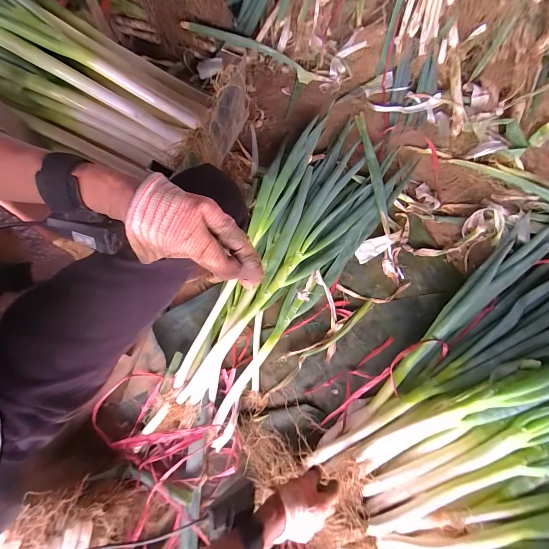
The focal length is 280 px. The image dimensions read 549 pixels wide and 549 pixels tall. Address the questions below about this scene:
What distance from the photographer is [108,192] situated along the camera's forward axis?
24.1cm

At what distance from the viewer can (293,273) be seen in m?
0.648

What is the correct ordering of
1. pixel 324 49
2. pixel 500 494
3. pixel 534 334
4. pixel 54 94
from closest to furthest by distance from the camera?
pixel 54 94 → pixel 500 494 → pixel 534 334 → pixel 324 49

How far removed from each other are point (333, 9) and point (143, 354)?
1.021 meters

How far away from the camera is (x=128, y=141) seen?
0.543 metres

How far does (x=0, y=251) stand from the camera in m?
0.389

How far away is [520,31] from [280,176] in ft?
2.454

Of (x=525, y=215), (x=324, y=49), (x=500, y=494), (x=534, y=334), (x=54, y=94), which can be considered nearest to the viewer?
(x=54, y=94)

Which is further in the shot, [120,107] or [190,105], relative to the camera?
[190,105]

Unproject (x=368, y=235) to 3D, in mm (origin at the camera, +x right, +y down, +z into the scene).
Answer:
(242, -100, 723)

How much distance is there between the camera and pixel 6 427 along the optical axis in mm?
275

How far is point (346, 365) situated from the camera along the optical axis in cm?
66.0

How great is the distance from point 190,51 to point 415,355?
1.034 m

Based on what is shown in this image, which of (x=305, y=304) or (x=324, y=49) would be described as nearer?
(x=305, y=304)

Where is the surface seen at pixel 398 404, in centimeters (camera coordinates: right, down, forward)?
(26.0, 27.4, 59.2)

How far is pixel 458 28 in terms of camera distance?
76.6 centimetres

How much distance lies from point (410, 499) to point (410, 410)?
14.9cm

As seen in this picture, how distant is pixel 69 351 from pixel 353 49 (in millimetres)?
1024

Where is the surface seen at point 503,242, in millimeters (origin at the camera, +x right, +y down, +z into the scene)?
(583, -80, 717)

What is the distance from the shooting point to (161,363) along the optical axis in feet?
1.959

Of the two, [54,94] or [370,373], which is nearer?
[54,94]

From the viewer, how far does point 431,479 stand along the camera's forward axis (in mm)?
527

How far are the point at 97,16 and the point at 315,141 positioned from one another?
524mm
